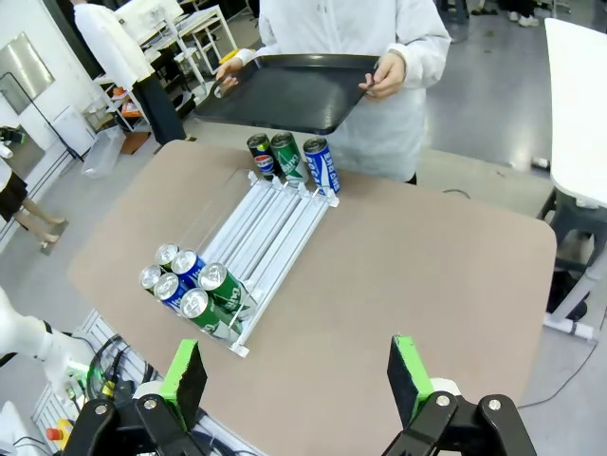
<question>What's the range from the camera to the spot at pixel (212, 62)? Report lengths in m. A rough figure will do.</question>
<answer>3.5</answer>
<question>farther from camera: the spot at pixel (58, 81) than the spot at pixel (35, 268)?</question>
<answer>yes</answer>
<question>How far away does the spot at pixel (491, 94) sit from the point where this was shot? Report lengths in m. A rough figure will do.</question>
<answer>2.1</answer>
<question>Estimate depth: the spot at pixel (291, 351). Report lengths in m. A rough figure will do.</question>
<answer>0.6</answer>
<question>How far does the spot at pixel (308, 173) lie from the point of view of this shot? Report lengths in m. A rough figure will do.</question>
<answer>0.8</answer>
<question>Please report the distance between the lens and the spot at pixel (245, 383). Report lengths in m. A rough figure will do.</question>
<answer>0.6</answer>
